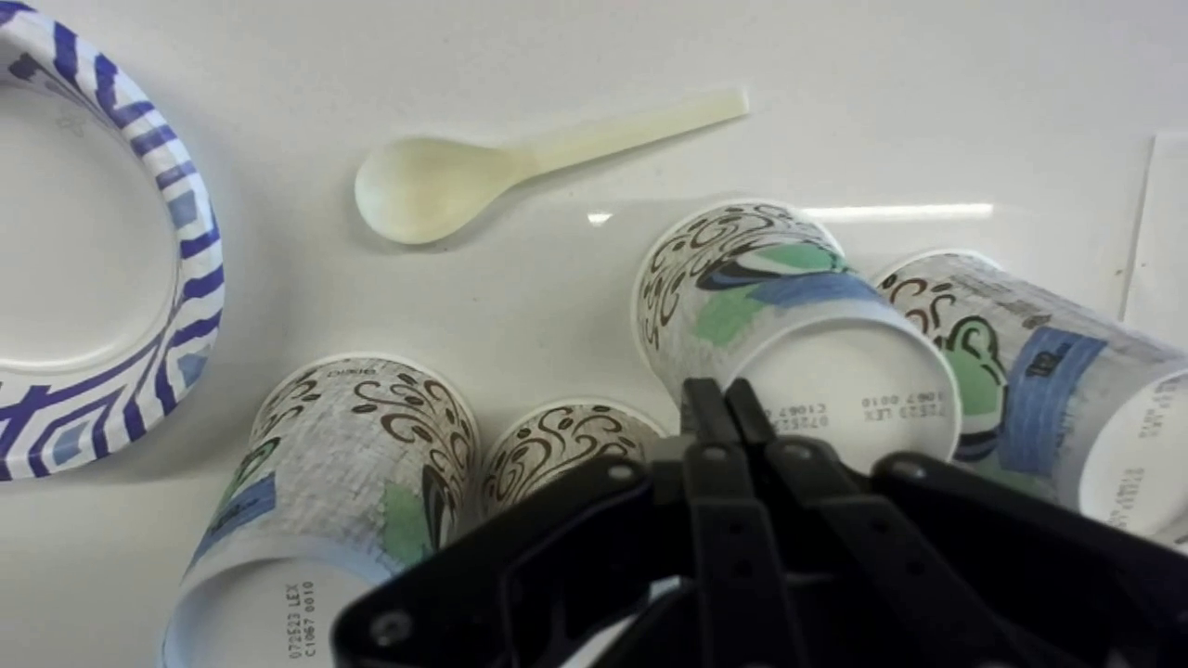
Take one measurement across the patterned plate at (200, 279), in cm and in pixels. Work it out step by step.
Physical size ~ 12.3 cm
Edges: (112, 62), (112, 454)
Apparent size = 454 - 62 = 392 px
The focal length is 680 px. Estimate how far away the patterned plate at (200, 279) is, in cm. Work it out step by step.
Distance = focal length * physical size / apparent size = 680 * 12.3 / 392 = 21.3 cm
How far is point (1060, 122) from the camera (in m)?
0.28
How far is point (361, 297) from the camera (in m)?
0.26
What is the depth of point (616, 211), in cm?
26.4
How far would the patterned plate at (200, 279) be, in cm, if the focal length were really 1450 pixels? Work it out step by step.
Distance = focal length * physical size / apparent size = 1450 * 12.3 / 392 = 45.5 cm
